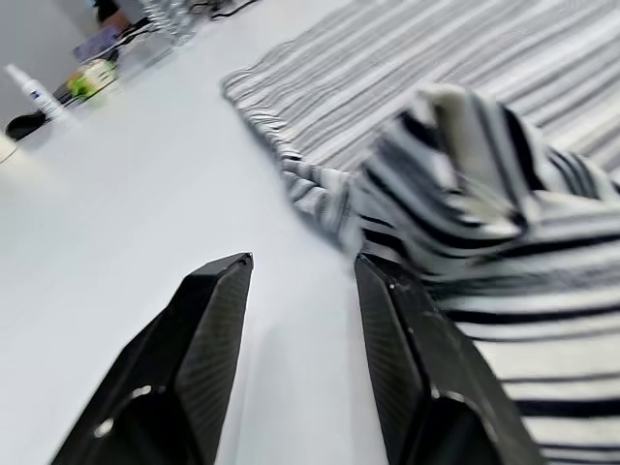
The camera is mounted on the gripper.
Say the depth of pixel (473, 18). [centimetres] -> The camera is 21.4 centimetres from pixel (473, 18).
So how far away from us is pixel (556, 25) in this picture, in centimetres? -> About 16.9 centimetres from the camera.
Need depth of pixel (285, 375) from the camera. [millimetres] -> Pixel (285, 375) sits about 106 millimetres away.
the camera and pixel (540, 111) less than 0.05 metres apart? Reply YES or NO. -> NO
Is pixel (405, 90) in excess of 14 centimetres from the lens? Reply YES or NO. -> YES
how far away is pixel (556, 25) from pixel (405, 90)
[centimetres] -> The distance is about 9.1 centimetres.
